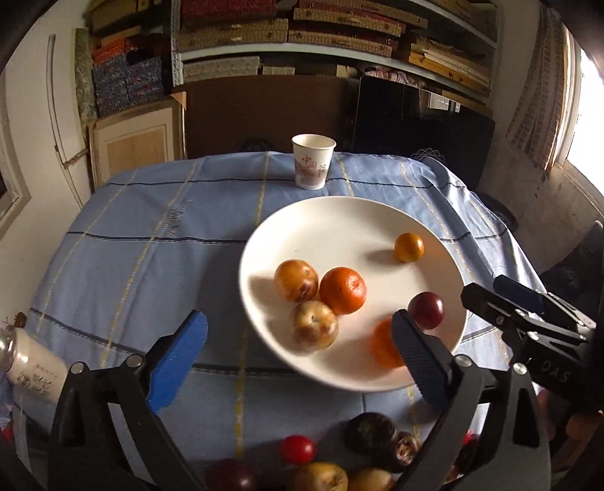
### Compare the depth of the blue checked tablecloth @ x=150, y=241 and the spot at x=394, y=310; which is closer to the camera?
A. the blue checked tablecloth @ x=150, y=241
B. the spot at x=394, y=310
B.

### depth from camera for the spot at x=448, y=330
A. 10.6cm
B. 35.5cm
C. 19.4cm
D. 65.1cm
C.

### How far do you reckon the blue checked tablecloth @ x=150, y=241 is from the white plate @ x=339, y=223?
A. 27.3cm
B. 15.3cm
A.

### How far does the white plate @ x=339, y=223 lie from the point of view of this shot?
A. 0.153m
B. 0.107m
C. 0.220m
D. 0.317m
D.

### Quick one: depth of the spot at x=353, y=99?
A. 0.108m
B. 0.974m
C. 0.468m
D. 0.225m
B.

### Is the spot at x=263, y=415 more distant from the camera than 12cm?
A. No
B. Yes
B.

